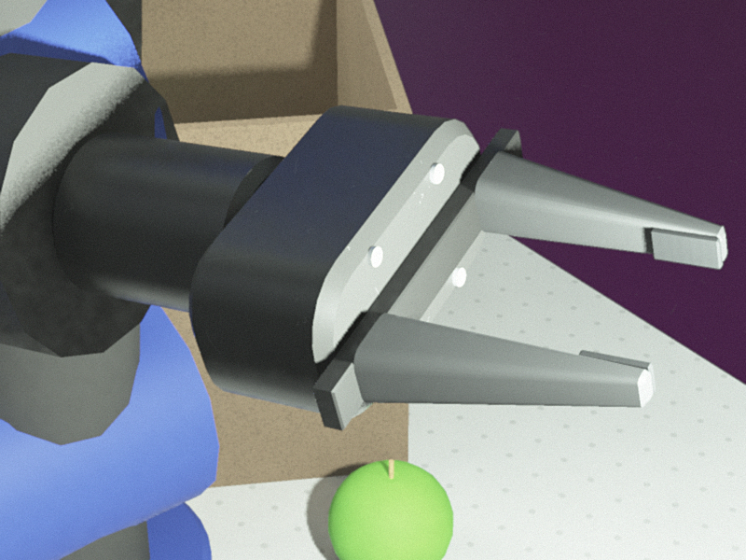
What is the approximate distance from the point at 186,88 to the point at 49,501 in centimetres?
40.4

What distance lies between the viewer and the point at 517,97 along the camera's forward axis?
11.147ft

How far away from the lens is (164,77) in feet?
3.512

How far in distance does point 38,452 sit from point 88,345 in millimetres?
262

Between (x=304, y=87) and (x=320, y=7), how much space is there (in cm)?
5.6

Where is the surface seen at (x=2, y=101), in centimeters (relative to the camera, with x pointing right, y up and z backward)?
(-9.9, 4.8, -45.4)

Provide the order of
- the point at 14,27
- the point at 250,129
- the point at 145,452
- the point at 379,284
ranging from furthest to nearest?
1. the point at 250,129
2. the point at 145,452
3. the point at 14,27
4. the point at 379,284

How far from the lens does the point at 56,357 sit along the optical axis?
27.67 inches

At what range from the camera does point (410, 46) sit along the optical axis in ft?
11.801

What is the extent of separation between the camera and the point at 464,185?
44.2cm

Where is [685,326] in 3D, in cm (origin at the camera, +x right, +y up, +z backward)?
(50.0, -7.4, -272.7)

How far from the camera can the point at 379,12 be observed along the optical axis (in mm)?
3740

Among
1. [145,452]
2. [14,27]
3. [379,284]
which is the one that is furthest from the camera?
[145,452]

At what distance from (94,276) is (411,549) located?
40.7 cm

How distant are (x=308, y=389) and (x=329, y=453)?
0.524 metres

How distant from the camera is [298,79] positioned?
1.085m

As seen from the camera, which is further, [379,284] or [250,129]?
[250,129]

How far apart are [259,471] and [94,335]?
0.451 metres

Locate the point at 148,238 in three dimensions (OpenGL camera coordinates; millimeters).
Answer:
(-58, 11, -442)

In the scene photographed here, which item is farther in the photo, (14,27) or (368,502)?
(368,502)

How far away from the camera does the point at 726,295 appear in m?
2.801

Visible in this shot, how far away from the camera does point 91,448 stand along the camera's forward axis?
2.437 feet
